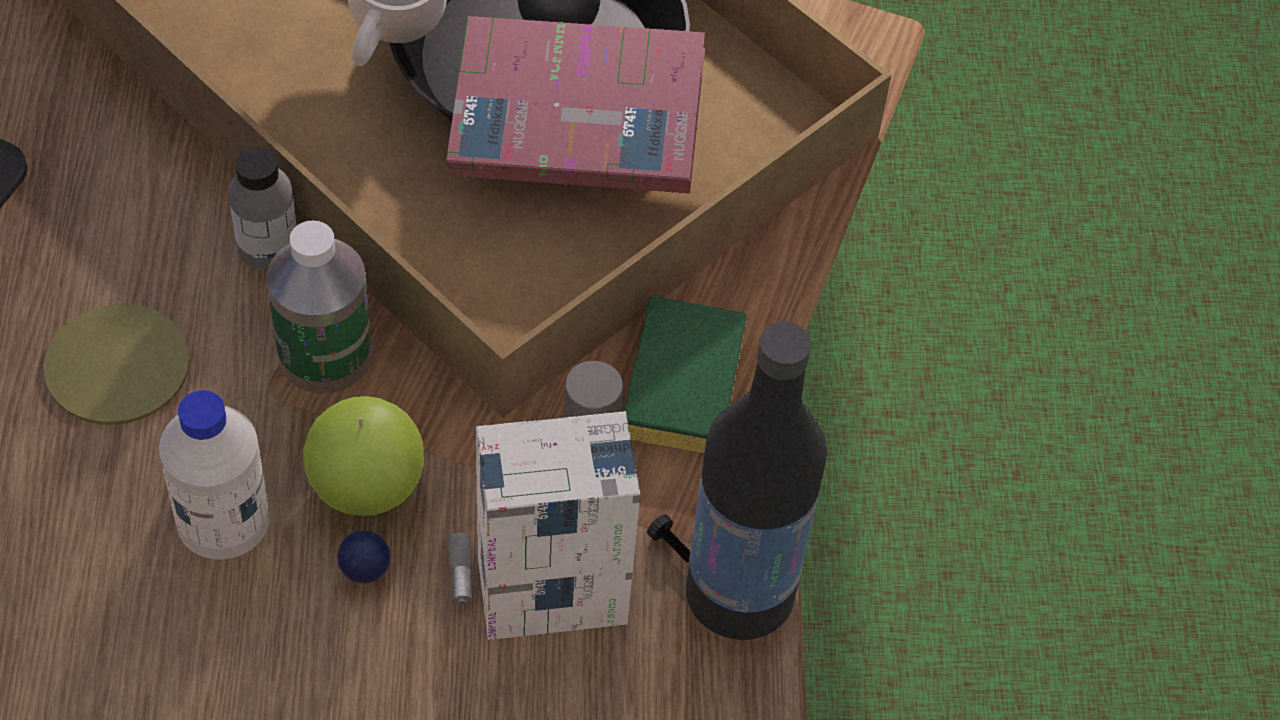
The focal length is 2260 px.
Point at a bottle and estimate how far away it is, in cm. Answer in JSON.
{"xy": [214, 477], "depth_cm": 147.5}
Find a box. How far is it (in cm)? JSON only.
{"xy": [556, 523], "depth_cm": 141.6}
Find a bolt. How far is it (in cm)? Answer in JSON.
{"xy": [665, 533], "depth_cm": 157.1}
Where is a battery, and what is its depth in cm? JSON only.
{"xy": [460, 568], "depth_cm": 154.6}
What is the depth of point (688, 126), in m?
1.691
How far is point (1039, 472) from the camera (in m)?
2.592
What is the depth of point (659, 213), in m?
1.743
